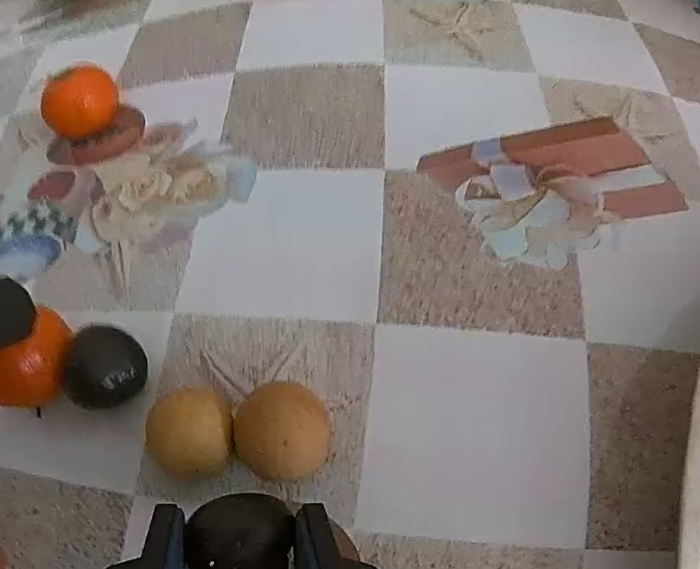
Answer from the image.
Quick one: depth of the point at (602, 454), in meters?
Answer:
approx. 0.138 m
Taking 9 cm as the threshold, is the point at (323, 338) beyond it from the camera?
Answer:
yep
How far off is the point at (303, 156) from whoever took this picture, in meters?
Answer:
approx. 0.201 m
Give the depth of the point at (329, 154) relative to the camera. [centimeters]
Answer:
approx. 20.0 cm
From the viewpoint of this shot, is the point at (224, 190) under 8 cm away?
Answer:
nope
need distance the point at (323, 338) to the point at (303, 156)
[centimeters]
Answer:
approx. 7.6 cm
